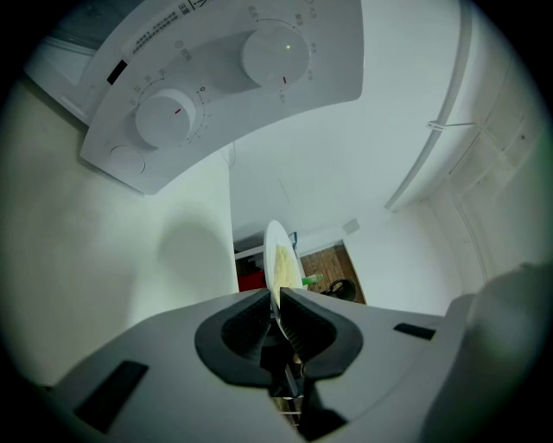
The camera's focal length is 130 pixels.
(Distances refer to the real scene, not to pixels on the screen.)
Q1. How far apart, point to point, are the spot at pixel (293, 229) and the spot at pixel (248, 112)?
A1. 1366 millimetres.

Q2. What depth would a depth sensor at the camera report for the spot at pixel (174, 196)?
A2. 188 millimetres.

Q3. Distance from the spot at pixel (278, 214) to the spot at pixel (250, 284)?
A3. 852 millimetres.

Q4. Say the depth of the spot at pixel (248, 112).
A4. 83 millimetres.

